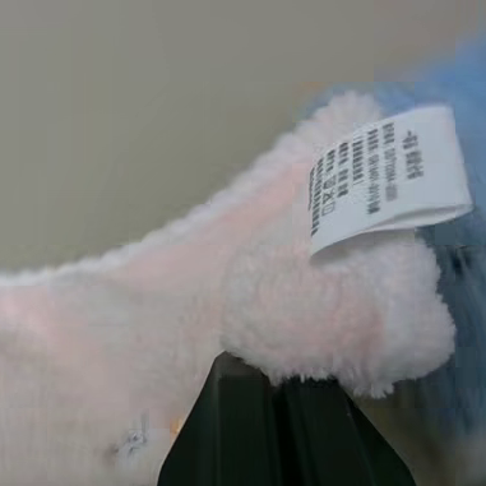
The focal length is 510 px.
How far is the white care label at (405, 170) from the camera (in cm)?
8.4
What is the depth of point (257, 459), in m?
0.063
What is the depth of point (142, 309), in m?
0.118
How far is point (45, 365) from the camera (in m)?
0.116
